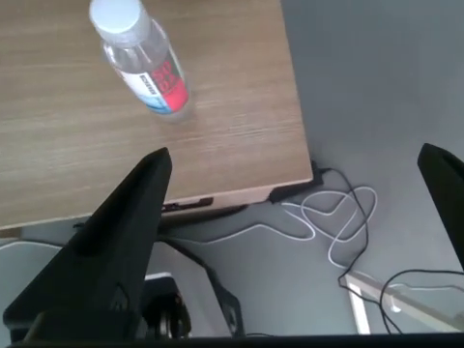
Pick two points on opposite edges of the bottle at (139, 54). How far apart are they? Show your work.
Physical span ~ 5.4 cm
Endpoints: (112, 66), (169, 42)
Span in the image = sqrt((169 - 112)**2 + (66 - 42)**2) = 62 px
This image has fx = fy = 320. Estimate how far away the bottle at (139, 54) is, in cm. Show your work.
Depth = focal length * physical span / span in the image = 320 * 5.4 / 62 = 27.9 cm
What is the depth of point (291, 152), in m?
0.440
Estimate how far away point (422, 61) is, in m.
1.330
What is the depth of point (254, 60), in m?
0.459
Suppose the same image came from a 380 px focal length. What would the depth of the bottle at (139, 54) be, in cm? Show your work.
Depth = focal length * physical span / span in the image = 380 * 5.4 / 62 = 33.1 cm
